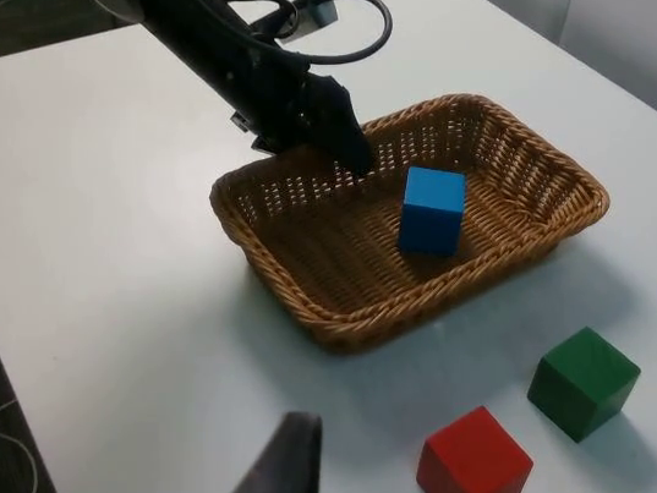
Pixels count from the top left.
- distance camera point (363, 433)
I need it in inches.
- 20.4 inches.
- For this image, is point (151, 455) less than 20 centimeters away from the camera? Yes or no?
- No.
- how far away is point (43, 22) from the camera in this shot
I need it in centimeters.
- 236.4 centimeters.
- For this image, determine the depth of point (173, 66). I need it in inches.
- 33.1 inches.
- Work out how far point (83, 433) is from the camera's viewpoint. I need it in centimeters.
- 50.9 centimeters.
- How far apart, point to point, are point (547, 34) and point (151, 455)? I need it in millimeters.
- 768 millimeters.
